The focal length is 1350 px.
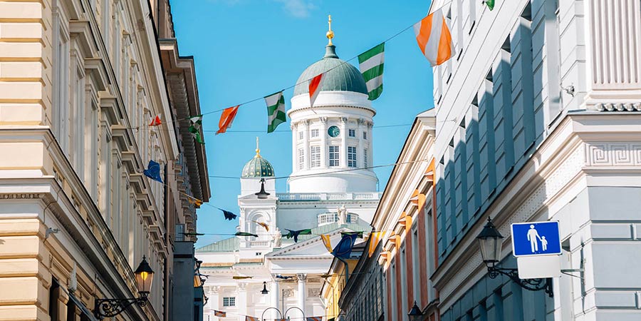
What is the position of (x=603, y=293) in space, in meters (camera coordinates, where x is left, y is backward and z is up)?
(-3.07, -14.61, -1.44)

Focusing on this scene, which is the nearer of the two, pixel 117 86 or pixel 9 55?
pixel 9 55

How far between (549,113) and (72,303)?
6447mm

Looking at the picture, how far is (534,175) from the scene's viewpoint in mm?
16891

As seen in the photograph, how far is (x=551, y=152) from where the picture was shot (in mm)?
15844

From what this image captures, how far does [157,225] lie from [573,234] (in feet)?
55.1

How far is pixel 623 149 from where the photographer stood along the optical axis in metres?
15.1

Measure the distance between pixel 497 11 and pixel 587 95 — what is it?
5566mm

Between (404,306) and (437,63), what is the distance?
18.3 m

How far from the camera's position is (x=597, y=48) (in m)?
15.2

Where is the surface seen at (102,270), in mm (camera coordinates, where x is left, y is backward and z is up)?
(3186, -19719, -1611)

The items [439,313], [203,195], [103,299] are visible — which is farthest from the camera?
[203,195]

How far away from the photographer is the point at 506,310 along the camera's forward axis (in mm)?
19844

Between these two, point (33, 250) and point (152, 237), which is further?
point (152, 237)

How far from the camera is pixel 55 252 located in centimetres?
1570

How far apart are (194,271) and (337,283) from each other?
30879 millimetres

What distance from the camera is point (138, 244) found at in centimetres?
2691

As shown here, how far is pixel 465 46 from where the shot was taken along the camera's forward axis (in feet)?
80.5

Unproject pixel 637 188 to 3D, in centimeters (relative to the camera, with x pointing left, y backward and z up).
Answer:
(-353, -1497, -31)

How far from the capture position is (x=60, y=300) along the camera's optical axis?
1614cm

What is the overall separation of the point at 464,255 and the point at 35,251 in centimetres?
1087

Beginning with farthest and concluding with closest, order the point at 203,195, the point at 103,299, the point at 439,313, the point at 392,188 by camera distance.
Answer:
the point at 203,195 > the point at 392,188 > the point at 439,313 > the point at 103,299
